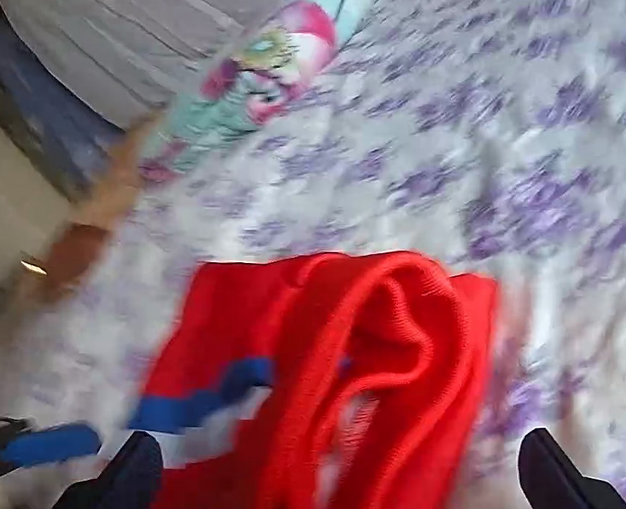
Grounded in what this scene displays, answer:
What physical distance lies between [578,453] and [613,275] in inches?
2.62

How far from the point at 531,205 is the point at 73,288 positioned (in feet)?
2.75

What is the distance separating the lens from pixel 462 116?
0.29 metres

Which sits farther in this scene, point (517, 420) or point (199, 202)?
point (199, 202)

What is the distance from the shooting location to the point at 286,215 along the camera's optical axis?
371 millimetres

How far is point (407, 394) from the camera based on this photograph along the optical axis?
0.14m

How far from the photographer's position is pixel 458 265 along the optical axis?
197 mm

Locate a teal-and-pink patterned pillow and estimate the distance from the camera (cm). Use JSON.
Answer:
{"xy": [278, 55], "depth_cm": 56.8}

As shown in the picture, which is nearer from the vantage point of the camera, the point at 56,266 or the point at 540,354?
the point at 540,354

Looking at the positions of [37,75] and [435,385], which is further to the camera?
[37,75]

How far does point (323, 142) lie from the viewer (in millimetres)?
434

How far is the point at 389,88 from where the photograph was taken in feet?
1.42

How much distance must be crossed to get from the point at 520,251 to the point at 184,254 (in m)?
0.33

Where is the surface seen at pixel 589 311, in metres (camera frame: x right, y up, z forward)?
(0.092, -0.017, 0.132)

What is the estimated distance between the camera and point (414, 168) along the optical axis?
0.951ft

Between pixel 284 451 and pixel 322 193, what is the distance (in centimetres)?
25.9

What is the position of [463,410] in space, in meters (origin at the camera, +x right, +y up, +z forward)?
(0.047, -0.048, 0.130)

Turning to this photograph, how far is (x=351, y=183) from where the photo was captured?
1.088 feet
